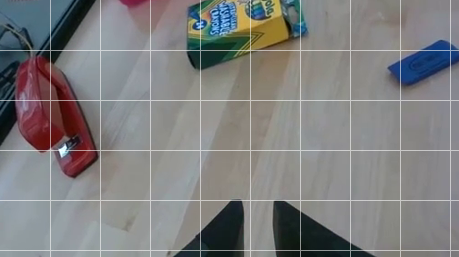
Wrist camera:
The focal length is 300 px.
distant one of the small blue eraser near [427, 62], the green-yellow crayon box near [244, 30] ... The green-yellow crayon box
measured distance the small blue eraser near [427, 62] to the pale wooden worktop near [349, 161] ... 0.096 meters
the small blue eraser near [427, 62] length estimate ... 0.048 meters
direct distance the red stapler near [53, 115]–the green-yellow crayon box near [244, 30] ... 0.200 meters
